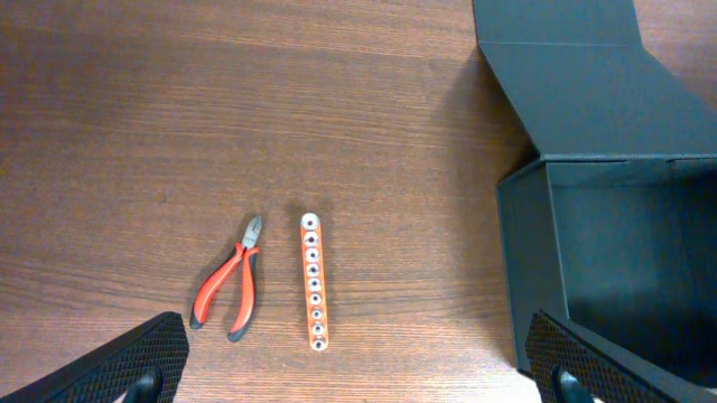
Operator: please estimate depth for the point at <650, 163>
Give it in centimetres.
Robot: 31.8 cm.
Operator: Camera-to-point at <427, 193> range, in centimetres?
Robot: 36.6 cm.
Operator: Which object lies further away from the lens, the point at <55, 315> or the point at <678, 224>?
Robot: The point at <678, 224>.
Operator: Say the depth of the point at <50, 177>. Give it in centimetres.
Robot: 33.9 cm.
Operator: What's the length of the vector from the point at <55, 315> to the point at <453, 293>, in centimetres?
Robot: 35.6 cm.
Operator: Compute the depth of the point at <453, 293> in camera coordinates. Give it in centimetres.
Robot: 34.6 cm.
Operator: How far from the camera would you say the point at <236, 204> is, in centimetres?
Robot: 34.8 cm.
